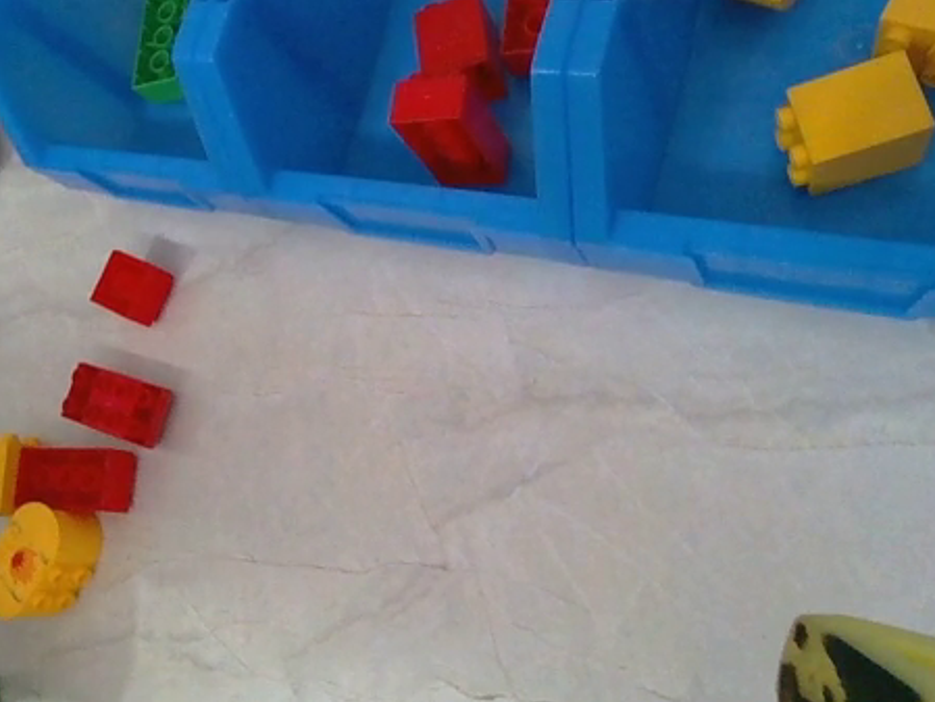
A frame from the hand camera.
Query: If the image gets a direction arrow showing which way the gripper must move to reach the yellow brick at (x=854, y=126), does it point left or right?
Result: right
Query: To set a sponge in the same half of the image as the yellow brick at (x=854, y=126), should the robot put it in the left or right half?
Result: right
